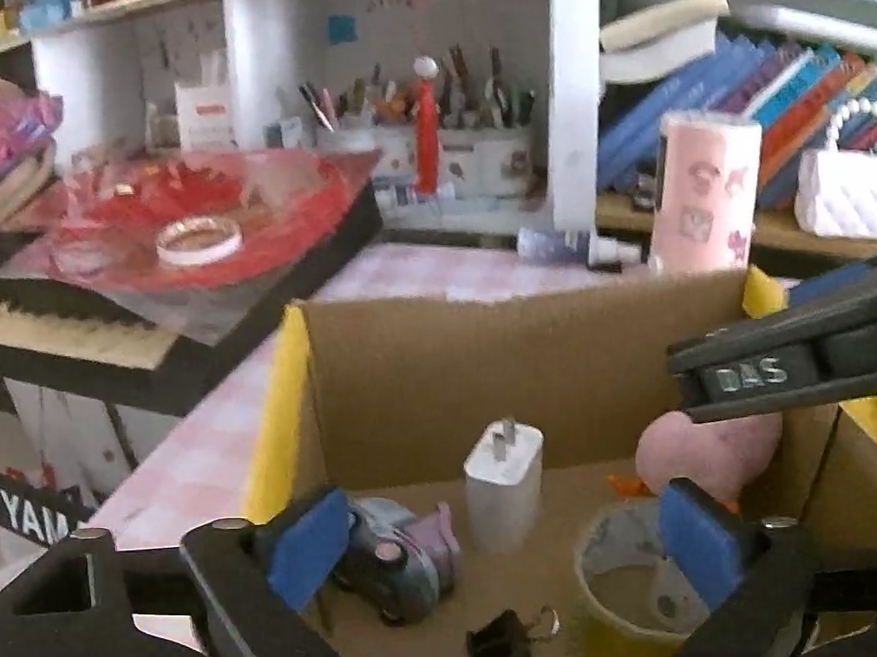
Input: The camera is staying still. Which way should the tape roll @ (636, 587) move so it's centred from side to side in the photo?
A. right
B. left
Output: B.
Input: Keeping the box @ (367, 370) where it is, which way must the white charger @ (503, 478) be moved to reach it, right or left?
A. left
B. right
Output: A.
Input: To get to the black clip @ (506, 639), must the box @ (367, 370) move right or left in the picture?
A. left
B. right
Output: B.
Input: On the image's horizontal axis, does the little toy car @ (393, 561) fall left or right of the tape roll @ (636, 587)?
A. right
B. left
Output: B.
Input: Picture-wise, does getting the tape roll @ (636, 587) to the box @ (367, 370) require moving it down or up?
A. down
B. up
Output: B.
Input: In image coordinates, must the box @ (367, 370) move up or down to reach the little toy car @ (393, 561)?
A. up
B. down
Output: B.
